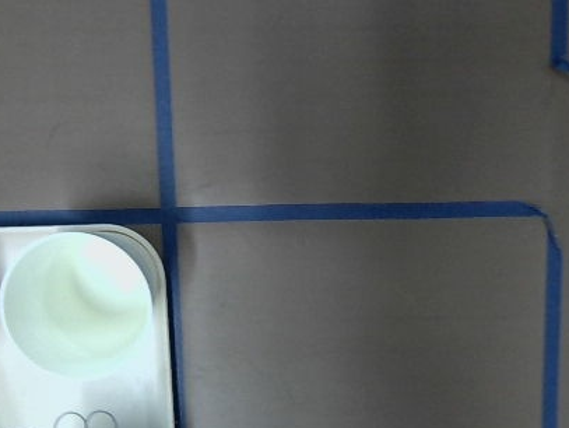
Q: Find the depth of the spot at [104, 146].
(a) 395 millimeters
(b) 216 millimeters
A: a
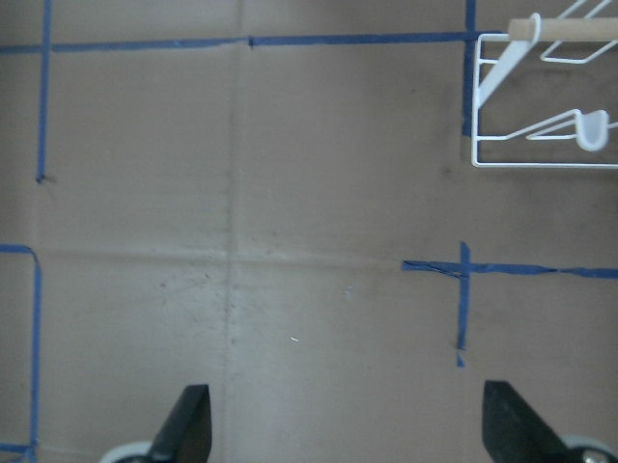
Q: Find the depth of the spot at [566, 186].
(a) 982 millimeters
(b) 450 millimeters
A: b
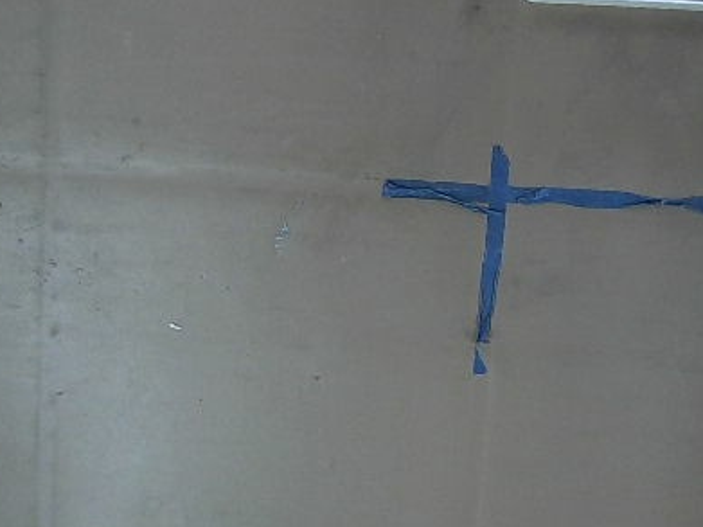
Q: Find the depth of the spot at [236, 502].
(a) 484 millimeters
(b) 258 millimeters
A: a
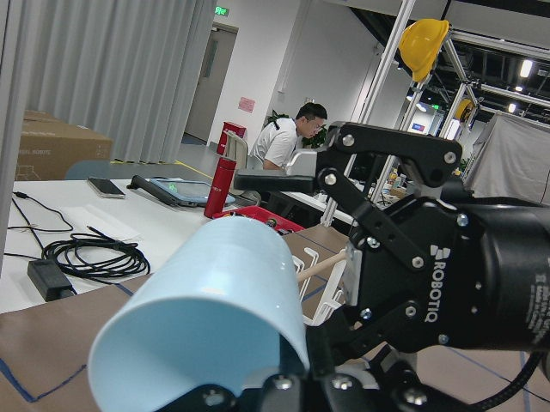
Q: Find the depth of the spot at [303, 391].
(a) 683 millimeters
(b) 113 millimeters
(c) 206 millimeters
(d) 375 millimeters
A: b
